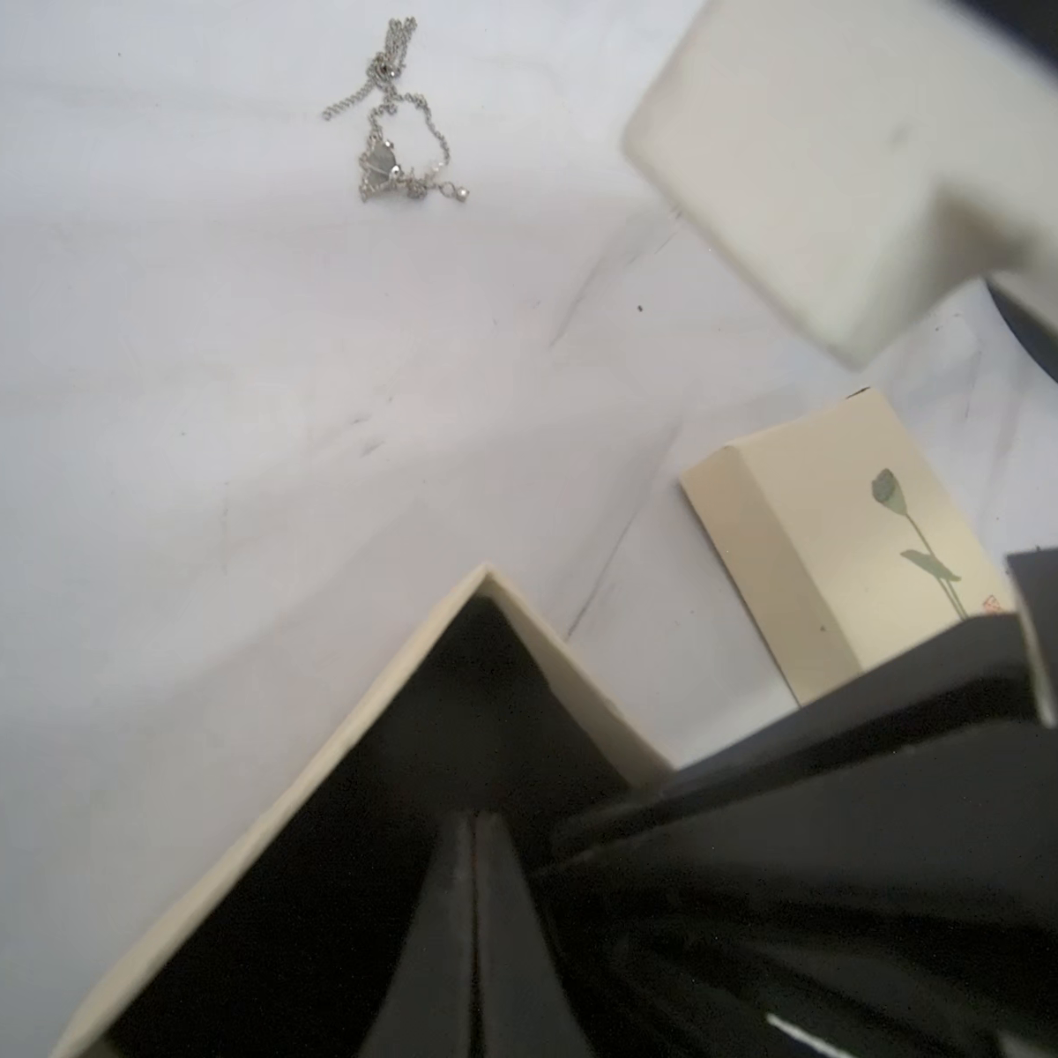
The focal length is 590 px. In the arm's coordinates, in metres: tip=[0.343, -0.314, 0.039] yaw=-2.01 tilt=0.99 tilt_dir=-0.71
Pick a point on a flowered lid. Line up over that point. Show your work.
Flowered lid: pixel (857, 551)
Spot straight below the gripper: (424, 848)
Error right in the picture ≈ 0.116 m
Error up in the picture ≈ 0.068 m
Picture right, in the arm's axes = (cos(yaw), sin(yaw)) = (cos(-2.01), sin(-2.01)) = (-0.425, -0.905)
Picture up, in the arm's axes = (-sin(yaw), cos(yaw)) = (0.905, -0.425)
Move = error right × picture right + error up × picture up = 0.116 × (-0.425, -0.905) + 0.068 × (0.905, -0.425) = (0.012, -0.134) m
Target = tip + move = (0.343, -0.314) + (0.012, -0.134) = (0.355, -0.448) m
Length of the move = √(0.012² + (-0.134)²) = 0.135 m
Lined up already (within 0.02 m)? 0.135 ≥ 0.02, so no
